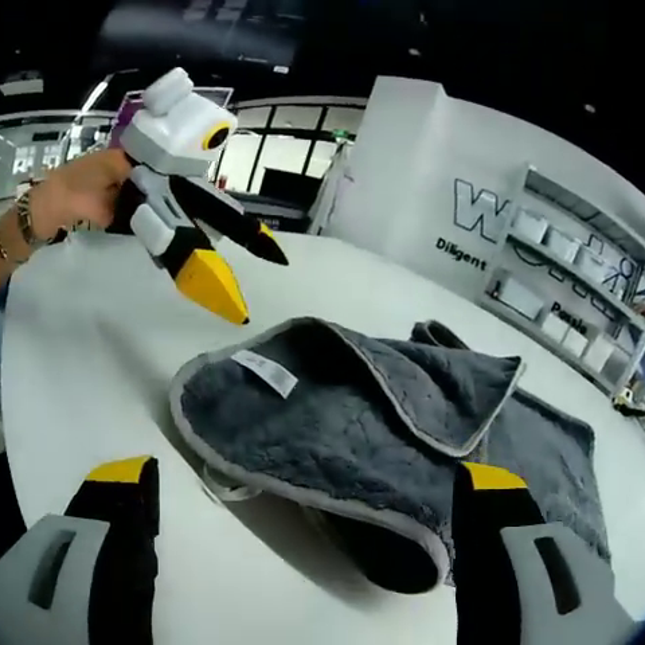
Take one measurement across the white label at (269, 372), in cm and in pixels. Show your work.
True size ~ 5.0 cm
Edges: (241, 350), (291, 389)
Apparent size = sqrt((291 - 241)**2 + (389 - 350)**2) = 63 px
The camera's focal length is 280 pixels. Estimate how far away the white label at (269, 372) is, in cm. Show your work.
Depth = focal length * true size / apparent size = 280 * 5.0 / 63 = 22.2 cm
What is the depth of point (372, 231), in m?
2.591
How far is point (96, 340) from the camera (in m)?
0.198
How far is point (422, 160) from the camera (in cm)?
216.1
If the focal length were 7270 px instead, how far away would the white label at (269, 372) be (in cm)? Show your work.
Depth = focal length * true size / apparent size = 7270 * 5.0 / 63 = 577.0 cm
